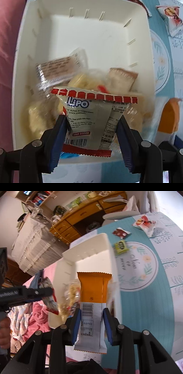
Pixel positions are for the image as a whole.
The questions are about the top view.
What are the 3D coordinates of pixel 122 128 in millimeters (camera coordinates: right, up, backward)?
(24, -29, -98)

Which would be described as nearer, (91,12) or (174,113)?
(174,113)

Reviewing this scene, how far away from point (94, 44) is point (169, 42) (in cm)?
26.1

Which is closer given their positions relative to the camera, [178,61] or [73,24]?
[73,24]

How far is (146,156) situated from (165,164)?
1.7 cm

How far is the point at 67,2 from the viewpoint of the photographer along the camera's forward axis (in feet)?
0.78

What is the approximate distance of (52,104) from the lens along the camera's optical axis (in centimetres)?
23.1

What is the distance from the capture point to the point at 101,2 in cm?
24.1

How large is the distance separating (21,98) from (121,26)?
0.29m

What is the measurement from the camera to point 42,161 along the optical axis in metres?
0.07

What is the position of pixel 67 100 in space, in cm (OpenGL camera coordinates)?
(-2.0, -0.7, -10.6)

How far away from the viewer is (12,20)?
399 millimetres

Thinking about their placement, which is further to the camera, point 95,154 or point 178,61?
point 178,61

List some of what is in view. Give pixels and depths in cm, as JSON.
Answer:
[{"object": "grey Lipo snack packet", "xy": [90, 118], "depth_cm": 11.0}, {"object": "white plastic bin", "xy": [30, 30], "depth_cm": 22.3}]

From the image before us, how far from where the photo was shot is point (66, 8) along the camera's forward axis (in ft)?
0.84

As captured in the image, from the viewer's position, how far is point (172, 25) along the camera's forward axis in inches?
12.96

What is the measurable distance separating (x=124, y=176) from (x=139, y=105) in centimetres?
22.3

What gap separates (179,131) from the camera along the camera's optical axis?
1.151 feet
